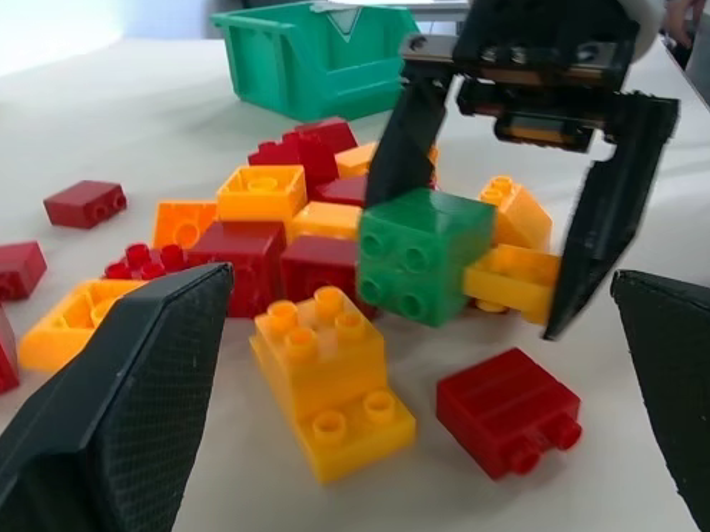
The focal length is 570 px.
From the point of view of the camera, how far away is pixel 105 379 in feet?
0.209

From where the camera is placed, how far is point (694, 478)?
0.075 m

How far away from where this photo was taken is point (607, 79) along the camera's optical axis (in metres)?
0.157

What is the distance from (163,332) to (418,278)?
107 millimetres

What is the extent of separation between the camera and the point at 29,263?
251 millimetres

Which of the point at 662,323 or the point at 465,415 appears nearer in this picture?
the point at 662,323

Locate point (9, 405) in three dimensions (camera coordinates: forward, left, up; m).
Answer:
(0.194, 0.115, -0.047)

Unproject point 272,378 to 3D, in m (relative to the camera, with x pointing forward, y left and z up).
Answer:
(0.175, 0.025, -0.034)

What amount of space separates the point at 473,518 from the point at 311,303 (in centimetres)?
7.6

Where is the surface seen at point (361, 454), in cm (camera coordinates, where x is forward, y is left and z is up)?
(15.7, -0.2, -5.2)

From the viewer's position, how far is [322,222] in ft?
0.717

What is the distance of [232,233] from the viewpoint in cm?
22.2

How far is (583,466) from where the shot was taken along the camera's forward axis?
0.514 ft

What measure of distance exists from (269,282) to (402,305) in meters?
0.059

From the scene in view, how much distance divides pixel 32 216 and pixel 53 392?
309 mm

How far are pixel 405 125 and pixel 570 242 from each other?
0.070 metres

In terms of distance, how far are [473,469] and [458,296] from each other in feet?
0.168

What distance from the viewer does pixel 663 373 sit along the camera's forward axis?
0.084 meters

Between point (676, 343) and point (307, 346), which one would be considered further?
point (307, 346)

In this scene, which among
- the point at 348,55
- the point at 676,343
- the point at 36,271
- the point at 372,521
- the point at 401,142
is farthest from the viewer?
the point at 348,55

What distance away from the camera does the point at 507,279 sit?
167 millimetres

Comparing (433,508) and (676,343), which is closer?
(676,343)

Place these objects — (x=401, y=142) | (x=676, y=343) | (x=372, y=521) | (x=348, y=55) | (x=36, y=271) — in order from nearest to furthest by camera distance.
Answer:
(x=676, y=343) < (x=372, y=521) < (x=401, y=142) < (x=36, y=271) < (x=348, y=55)
